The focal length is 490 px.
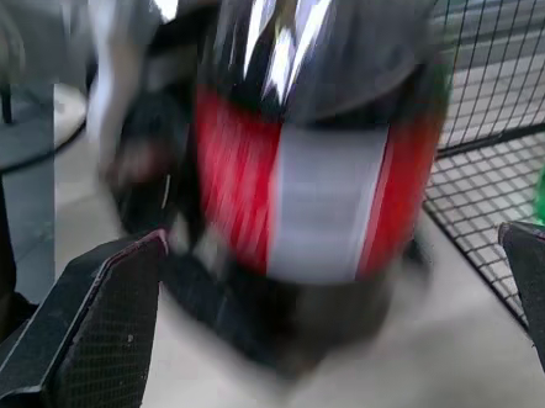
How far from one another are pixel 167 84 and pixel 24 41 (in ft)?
0.337

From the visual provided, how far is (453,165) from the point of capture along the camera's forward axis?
350 mm

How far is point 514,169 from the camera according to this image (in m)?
0.345

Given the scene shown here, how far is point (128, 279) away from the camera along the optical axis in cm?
8.0

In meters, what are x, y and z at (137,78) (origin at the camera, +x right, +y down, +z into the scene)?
(-0.034, -0.032, 0.126)

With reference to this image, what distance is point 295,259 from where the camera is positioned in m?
0.107

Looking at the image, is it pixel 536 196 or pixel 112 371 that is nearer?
pixel 112 371

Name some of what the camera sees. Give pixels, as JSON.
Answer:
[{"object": "bottle", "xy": [316, 159]}]

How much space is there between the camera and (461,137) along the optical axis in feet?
1.212

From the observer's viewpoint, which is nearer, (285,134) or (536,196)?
(285,134)

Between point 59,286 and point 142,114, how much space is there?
0.241ft

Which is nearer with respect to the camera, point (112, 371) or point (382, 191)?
point (112, 371)

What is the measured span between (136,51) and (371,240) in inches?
2.79

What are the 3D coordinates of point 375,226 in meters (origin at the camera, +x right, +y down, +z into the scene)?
(0.021, 0.005, 0.100)

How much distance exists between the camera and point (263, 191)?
10.0 cm

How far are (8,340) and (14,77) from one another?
0.174 meters

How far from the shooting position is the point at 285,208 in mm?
100

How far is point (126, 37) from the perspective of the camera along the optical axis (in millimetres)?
115
